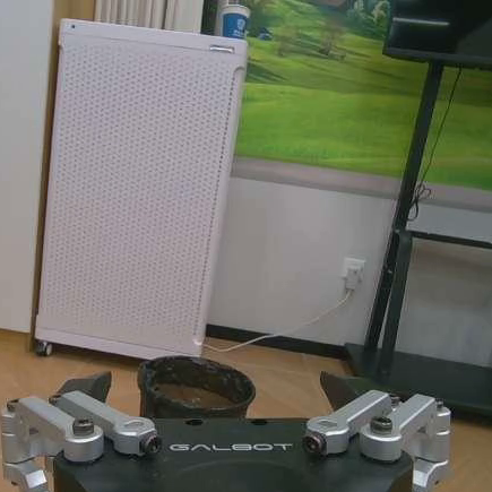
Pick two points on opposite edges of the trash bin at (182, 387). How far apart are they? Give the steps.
Physical span ≈ 23.5 cm
Edge pixels: (138, 387), (255, 387)
Span in pixels = 255 - 138 = 117 px
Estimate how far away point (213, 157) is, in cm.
132.9
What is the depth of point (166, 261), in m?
1.40
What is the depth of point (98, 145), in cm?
135.7
